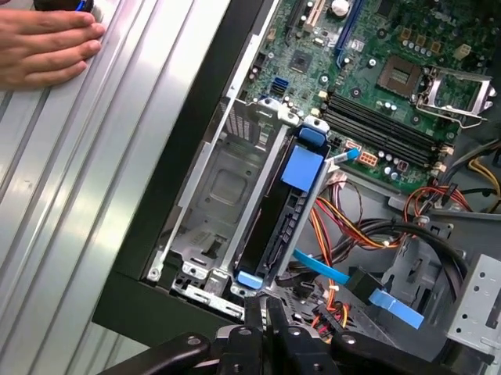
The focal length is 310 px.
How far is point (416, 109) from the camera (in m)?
0.351
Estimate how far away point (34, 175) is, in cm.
36.5
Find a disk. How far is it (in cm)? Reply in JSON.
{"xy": [274, 226], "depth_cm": 21.1}
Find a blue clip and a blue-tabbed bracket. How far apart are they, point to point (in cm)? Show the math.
Blue clip: pixel (249, 279), depth ~ 20.2 cm
Blue-tabbed bracket: pixel (303, 166), depth ~ 20.8 cm
Offset across the image ~ 8.3 cm
Depth offset = 20.8 - 20.2 = 0.6 cm
Distance = sqrt(offset across the image**2 + depth offset**2) = sqrt(8.3**2 + 0.6**2) = 8.3 cm
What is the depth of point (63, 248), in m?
0.366
